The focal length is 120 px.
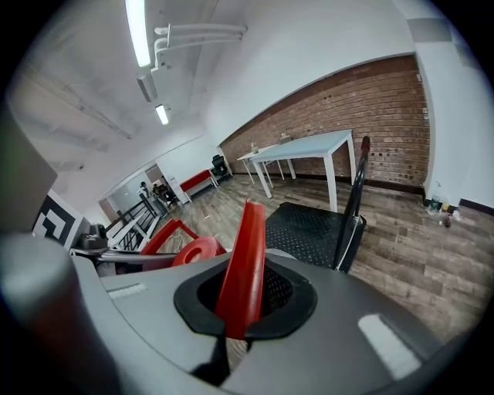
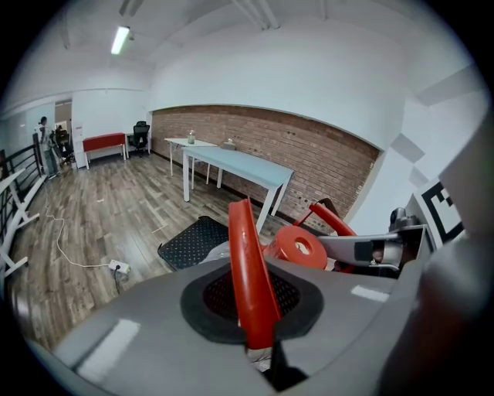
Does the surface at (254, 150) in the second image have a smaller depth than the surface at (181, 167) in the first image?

Yes.

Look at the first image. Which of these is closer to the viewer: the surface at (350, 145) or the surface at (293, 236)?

surface at (293, 236)

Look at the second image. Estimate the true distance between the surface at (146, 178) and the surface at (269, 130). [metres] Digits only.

2.25

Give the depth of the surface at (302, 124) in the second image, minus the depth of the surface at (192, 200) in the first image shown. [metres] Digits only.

-2.84

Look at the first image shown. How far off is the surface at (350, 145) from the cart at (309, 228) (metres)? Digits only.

1.12

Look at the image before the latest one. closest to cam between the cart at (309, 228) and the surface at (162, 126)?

cart at (309, 228)

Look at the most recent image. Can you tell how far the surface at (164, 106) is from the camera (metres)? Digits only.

2.07

